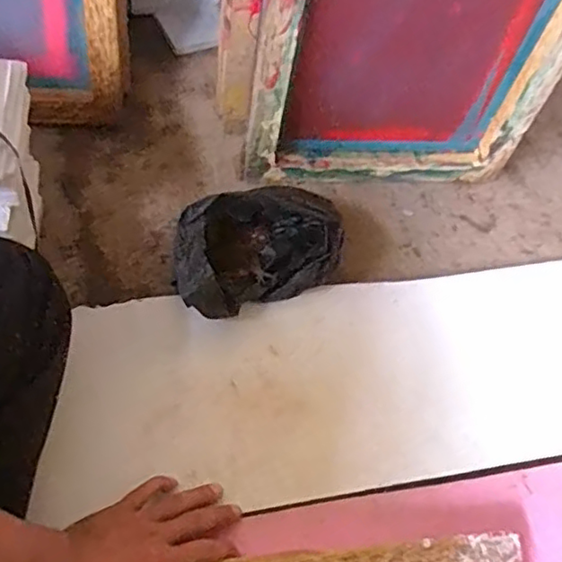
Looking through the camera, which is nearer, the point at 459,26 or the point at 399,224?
the point at 459,26

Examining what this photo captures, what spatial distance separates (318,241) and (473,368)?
0.766ft

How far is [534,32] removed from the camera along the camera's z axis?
2.278 feet

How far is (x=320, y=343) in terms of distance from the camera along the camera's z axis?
0.715 m

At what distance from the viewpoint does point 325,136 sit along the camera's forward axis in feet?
2.634

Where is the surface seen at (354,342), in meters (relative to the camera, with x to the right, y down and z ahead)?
(0.083, 0.070, 0.723)

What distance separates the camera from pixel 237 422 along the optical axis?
66.2 cm

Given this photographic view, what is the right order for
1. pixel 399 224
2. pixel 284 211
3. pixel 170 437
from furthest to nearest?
1. pixel 399 224
2. pixel 284 211
3. pixel 170 437

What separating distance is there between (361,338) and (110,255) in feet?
1.037

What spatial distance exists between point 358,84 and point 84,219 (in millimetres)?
374

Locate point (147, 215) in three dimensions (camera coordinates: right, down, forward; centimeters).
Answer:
(-17.0, -8.3, 78.4)

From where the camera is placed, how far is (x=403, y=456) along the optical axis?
0.672m

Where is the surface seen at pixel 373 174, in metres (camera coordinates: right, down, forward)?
(0.122, -0.142, 0.828)

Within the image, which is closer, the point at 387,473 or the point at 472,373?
the point at 387,473

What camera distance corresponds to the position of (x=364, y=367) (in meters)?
0.715

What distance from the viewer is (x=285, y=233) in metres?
0.707

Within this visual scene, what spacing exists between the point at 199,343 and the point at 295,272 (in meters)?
0.135

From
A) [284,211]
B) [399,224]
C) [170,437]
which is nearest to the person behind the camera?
[170,437]

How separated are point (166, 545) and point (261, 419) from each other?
6.52 inches

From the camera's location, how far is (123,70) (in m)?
0.799

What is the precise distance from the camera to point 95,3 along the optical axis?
705mm

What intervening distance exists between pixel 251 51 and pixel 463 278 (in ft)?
1.250

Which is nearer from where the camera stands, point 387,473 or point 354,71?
point 387,473
